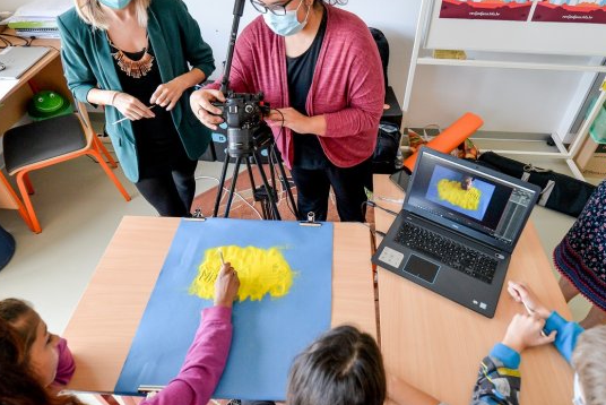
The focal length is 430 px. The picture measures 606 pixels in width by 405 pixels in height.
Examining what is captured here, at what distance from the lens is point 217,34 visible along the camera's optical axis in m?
2.82

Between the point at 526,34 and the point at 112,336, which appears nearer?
the point at 112,336

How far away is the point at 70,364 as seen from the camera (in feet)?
3.64

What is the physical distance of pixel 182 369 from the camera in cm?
107

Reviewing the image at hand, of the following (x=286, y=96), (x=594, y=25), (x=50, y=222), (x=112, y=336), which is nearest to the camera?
(x=112, y=336)

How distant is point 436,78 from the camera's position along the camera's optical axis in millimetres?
2837

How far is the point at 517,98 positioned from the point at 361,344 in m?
2.69

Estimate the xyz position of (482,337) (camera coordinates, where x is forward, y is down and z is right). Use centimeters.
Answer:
(113, 36, 48)

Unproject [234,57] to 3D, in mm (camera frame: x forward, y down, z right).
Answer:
(1433, -487, -222)

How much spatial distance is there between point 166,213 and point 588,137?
269 centimetres

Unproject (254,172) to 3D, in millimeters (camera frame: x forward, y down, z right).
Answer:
(2802, -199, -297)

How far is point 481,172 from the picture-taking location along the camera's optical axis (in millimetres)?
1205

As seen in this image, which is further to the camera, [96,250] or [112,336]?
[96,250]

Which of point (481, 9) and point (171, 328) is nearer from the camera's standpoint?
point (171, 328)

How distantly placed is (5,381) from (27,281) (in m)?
1.68

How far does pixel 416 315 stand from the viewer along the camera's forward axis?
1.18 metres

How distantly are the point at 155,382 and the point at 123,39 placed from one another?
1120 millimetres

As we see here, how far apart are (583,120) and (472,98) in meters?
0.81

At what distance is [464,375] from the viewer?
42.0 inches

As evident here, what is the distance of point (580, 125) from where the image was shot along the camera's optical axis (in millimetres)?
2902

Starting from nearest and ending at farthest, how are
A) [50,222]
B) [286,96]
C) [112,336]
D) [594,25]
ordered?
1. [112,336]
2. [286,96]
3. [594,25]
4. [50,222]

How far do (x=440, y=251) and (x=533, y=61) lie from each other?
6.78 ft

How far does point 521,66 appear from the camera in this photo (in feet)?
7.94
